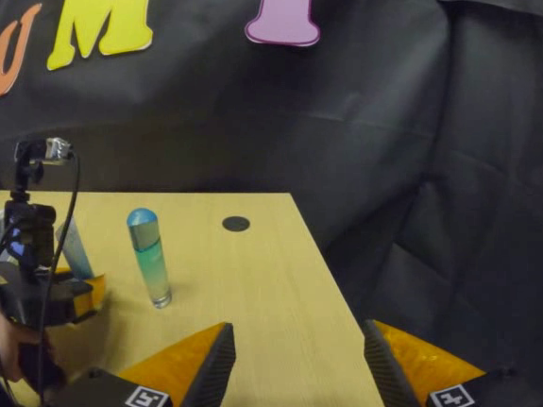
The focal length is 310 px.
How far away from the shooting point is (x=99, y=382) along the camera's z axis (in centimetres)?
7.3

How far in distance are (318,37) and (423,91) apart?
328 mm

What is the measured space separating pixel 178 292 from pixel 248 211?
0.314m

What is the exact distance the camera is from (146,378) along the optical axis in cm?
8.9

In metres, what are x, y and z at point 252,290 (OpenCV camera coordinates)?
(-0.031, 0.153, 0.471)

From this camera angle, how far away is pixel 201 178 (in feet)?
2.510

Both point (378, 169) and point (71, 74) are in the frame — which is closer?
point (71, 74)

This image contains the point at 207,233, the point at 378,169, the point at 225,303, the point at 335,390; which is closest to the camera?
the point at 335,390

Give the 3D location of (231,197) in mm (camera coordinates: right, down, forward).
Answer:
(-99, -18, 772)

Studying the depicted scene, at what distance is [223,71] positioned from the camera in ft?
2.097

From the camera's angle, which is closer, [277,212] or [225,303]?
[225,303]

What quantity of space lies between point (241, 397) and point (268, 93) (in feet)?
2.193

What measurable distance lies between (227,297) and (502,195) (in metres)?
0.656

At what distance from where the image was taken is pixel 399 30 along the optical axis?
642 millimetres

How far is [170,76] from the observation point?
2.036 ft

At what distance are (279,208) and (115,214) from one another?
387mm

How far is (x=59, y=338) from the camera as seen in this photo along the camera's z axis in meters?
0.301

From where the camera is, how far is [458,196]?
2.327 ft

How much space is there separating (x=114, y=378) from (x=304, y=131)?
72.9cm

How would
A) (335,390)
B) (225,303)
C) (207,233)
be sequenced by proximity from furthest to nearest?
(207,233)
(225,303)
(335,390)

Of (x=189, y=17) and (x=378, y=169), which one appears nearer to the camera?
(x=189, y=17)

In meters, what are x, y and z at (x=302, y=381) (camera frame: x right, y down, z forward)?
(0.033, 0.239, 0.310)

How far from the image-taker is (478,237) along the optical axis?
65.9cm
